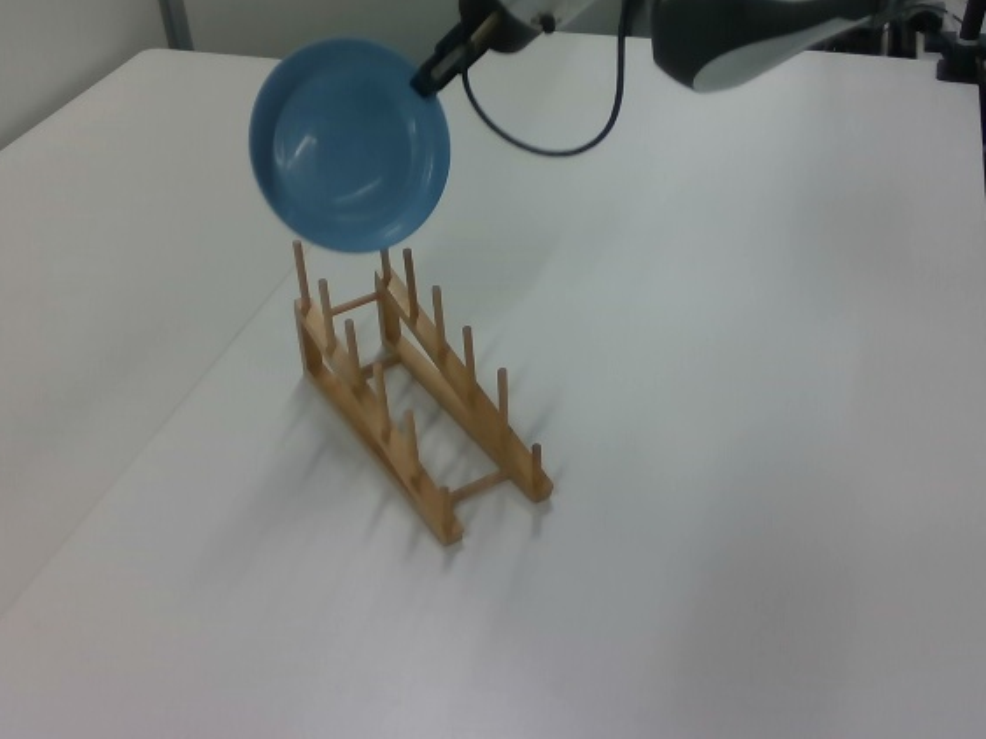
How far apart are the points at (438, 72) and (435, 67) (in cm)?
0.5
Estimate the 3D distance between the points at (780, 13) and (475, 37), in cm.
24.5
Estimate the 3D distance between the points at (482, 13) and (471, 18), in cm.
1.3
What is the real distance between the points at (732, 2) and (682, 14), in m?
0.04
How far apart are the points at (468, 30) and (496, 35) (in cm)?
2.6
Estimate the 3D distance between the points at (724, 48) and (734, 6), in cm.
2.9
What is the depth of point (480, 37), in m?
0.88
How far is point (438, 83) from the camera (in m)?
0.91
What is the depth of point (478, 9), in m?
0.86
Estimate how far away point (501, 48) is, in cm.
88.4
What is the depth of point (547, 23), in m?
0.83
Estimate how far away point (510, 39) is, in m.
0.87
